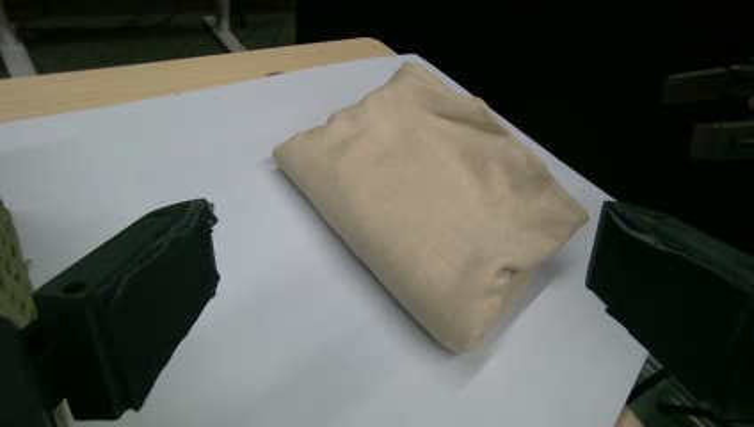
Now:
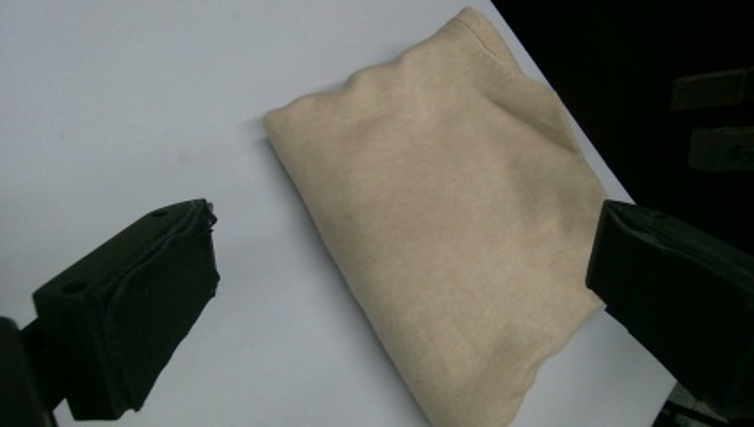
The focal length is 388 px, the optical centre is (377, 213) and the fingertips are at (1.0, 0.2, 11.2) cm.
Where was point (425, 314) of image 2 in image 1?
[409, 247]
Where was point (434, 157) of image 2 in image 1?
[399, 154]
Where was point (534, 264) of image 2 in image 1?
[497, 218]
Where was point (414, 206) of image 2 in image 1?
[388, 183]
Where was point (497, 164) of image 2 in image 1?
[450, 155]
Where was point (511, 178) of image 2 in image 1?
[463, 163]
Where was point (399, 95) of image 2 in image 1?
[366, 120]
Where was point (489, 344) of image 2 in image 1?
[463, 261]
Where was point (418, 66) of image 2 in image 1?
[377, 102]
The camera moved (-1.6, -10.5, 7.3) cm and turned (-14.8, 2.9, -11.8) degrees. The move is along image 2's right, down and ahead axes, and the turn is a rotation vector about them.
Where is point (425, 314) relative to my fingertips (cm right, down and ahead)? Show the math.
Match in image 1: (409, 247)
Lens distortion: small
Without the rotation = (409, 247) rotated by (14.8, -2.9, 11.8) degrees = (392, 151)
Disparity in y = 151 - 314 = -163 px
Pixels from centre = 151 - 213 = -62 px
Depth = (focal length × move down - pixels from centre × move ahead) / disparity = (388 × (-10.5) - (-62) × 7.3) / (-163) = (-4074 - (-452.6)) / (-163) = -3621.4 / (-163) = 22.2 cm
Right of the camera = (x - centre x) × depth / focal length = (425 - 377) × 22.2 / 388 = 2.7 cm
Down from the camera = (y - centre y) × depth / focal length = (314 - 213) × 22.2 / 388 = 5.8 cm
From the fingertips = (right, down, depth) - fingertips = (2.7, 5.8, 22.2) - (1.0, 0.2, 11.2) = (1.7, 5.6, 11.0) cm
Between the fingers? no
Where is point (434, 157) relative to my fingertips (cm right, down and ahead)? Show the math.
Match in image 1: (399, 154)
Lens distortion: small
Without the rotation = (399, 154) rotated by (14.8, -2.9, 11.8) degrees = (404, 50)
Disparity in y = 50 - 157 = -107 px
Pixels from centre = 50 - 213 = -163 px
Depth = (focal length × move down - pixels from centre × move ahead) / disparity = (388 × (-10.5) - (-163) × 7.3) / (-107) = (-4074 - (-1189.9)) / (-107) = -2884.1 / (-107) = 27.0 cm
Right of the camera = (x - centre x) × depth / focal length = (434 - 377) × 27.0 / 388 = 4.0 cm
Down from the camera = (y - centre y) × depth / focal length = (157 - 213) × 27.0 / 388 = -3.9 cm
From the fingertips = (right, down, depth) - fingertips = (4.0, -3.9, 27.0) - (1.0, 0.2, 11.2) = (3.0, -4.1, 15.8) cm
Between the fingers? no
